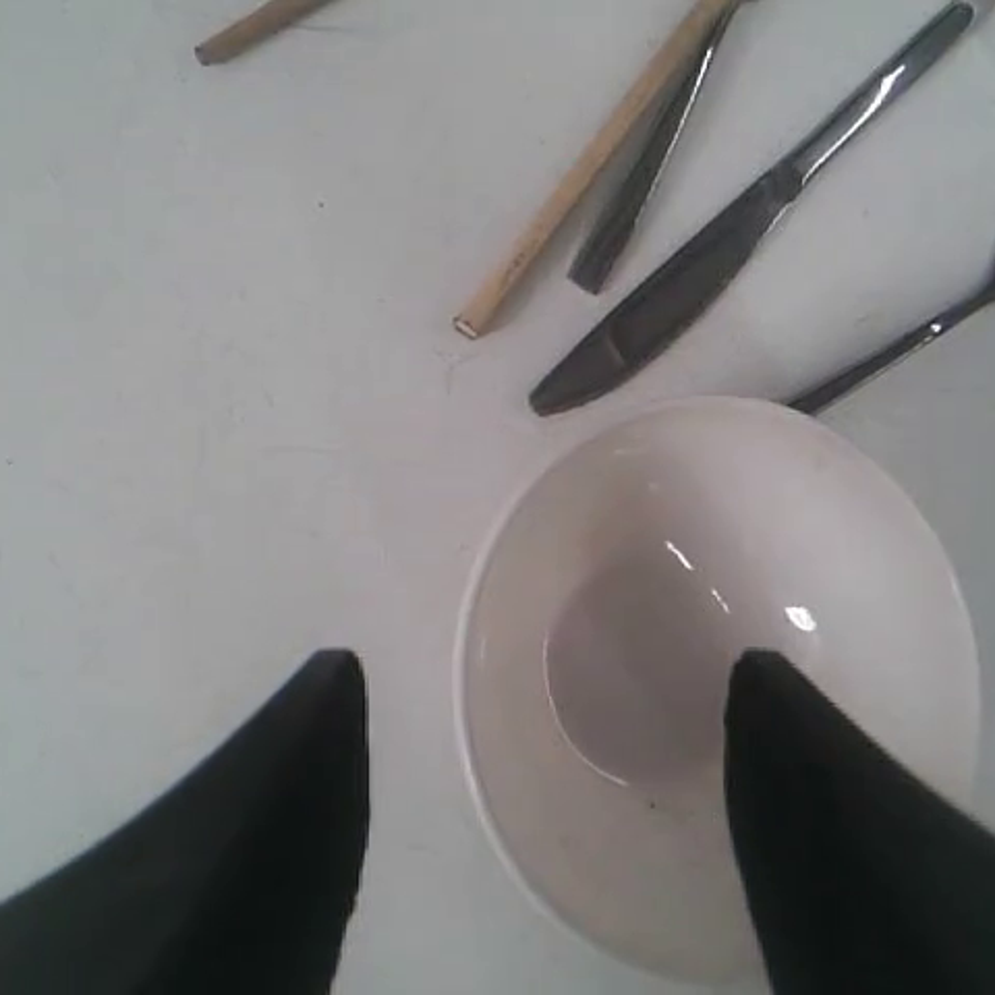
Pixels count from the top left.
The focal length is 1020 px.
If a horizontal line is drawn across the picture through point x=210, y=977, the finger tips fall above it.
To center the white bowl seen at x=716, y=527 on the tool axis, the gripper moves 42 millimeters right and 31 millimeters down.
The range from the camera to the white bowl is 245 millimeters.
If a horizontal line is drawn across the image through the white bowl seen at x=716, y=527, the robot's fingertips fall below it.
